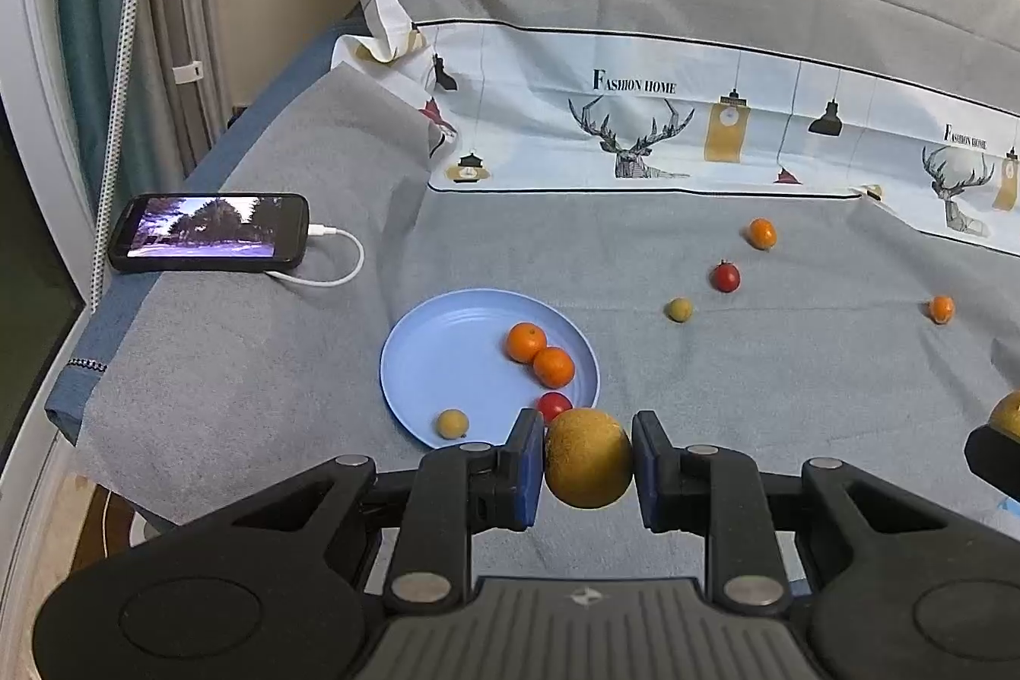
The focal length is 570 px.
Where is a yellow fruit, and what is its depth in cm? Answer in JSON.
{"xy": [588, 452], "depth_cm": 12.7}
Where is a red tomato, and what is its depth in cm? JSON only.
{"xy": [727, 277], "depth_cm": 64.8}
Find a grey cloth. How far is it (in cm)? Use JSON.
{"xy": [236, 380], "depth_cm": 30.4}
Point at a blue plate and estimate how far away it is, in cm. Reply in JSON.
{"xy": [444, 353], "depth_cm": 51.6}
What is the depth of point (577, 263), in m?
0.654
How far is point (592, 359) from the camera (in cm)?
52.4
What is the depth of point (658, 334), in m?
0.595
